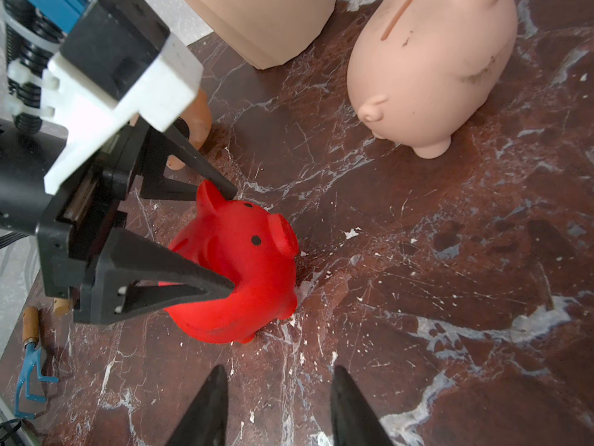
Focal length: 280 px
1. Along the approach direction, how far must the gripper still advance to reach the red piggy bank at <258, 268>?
10 centimetres.
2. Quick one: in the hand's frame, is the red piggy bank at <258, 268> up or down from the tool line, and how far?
Down 3 centimetres.
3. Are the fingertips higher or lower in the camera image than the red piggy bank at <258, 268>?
Lower.
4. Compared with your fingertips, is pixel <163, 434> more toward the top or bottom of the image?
Bottom.
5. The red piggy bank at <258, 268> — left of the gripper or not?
Yes.
